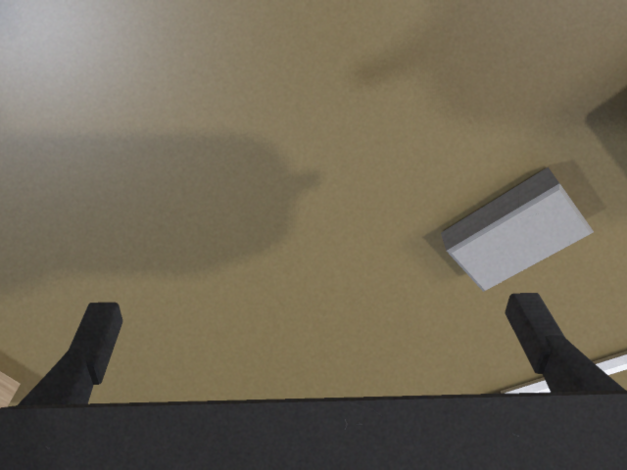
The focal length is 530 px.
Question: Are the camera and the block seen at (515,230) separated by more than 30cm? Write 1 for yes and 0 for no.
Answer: 0

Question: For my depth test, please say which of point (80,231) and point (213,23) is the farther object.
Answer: point (80,231)

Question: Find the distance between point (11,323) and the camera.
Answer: around 28.6cm

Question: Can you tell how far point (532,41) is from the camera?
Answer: around 19.5cm

